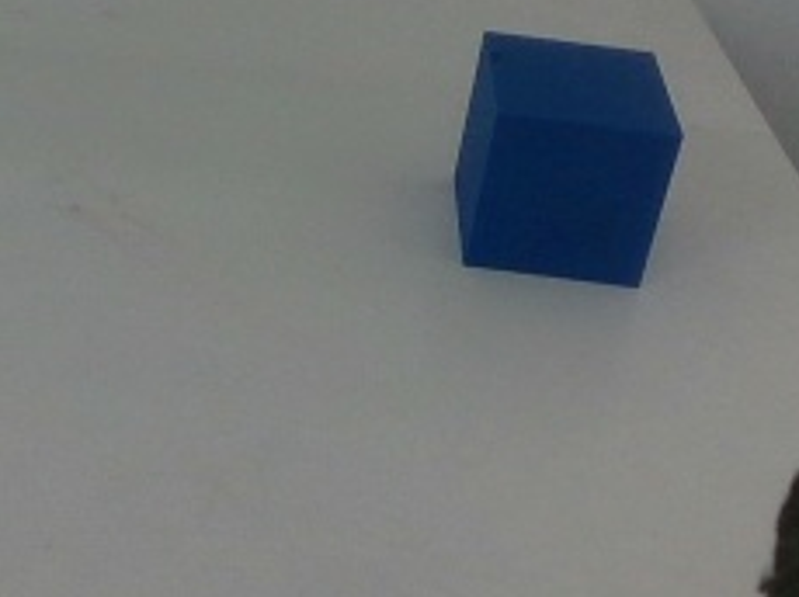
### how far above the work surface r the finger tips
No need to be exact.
I'd estimate 16 cm.

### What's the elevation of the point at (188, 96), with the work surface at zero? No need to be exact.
Its height is 0 cm.

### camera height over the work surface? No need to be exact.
The camera is at 25 cm.

